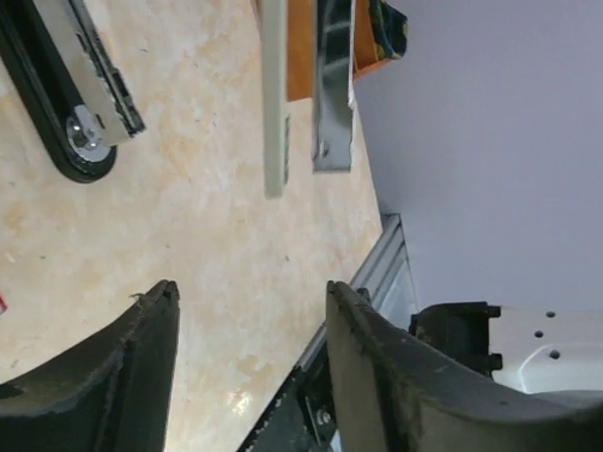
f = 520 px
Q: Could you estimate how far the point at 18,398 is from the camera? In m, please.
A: The depth is 0.065 meters.
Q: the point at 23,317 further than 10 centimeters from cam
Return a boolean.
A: True
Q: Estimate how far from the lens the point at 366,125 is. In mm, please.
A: I'd say 752 millimeters.
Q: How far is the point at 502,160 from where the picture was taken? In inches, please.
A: Depth: 28.1 inches.
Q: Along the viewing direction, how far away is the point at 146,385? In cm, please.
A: The camera is 10.1 centimeters from the point at 146,385.
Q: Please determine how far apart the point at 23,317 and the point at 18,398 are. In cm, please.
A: Somewhere around 17.5 centimeters.
